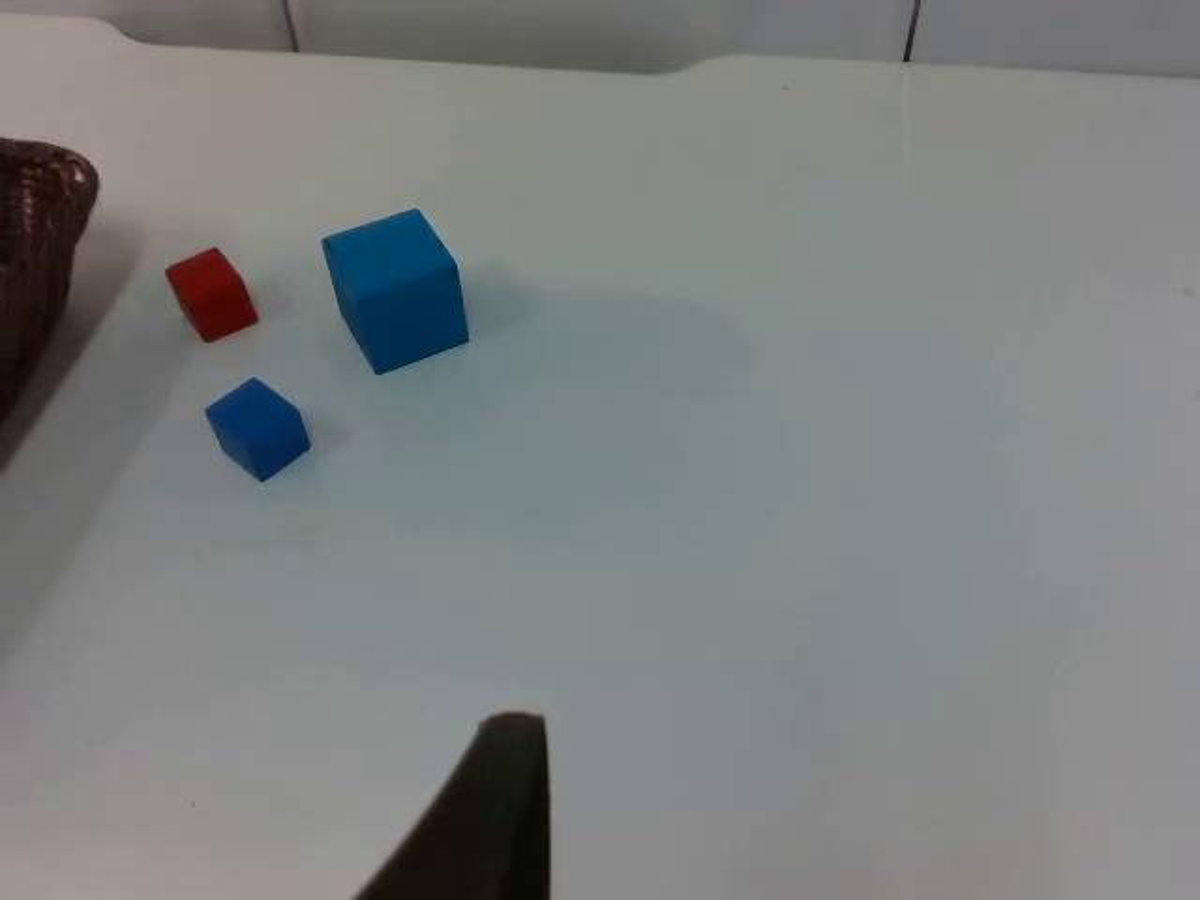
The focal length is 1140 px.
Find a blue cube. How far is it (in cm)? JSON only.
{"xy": [394, 272], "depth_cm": 51.7}
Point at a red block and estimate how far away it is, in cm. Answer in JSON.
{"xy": [210, 289], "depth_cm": 55.0}
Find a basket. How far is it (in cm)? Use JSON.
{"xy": [47, 182], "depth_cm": 54.0}
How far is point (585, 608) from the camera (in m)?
0.460
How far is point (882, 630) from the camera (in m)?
0.450
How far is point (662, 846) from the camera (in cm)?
39.5
